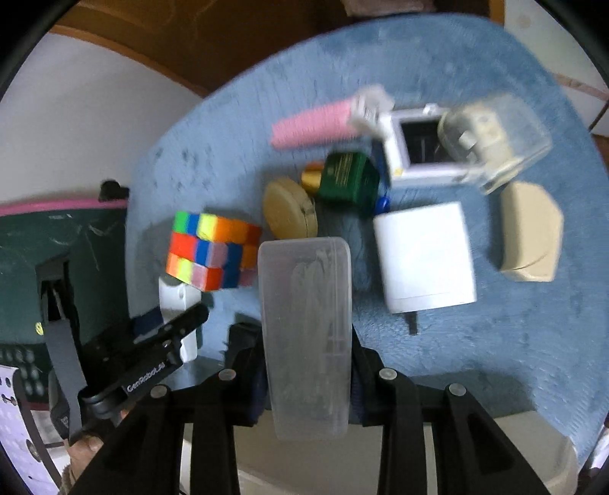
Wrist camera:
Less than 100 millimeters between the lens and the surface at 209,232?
no
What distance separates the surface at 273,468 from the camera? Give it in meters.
0.093 meters
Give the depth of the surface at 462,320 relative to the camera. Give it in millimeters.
121 millimeters
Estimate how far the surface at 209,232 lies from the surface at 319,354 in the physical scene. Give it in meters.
0.108 meters
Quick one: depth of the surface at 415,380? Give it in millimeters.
131 millimeters
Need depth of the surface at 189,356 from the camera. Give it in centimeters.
19.9 centimeters
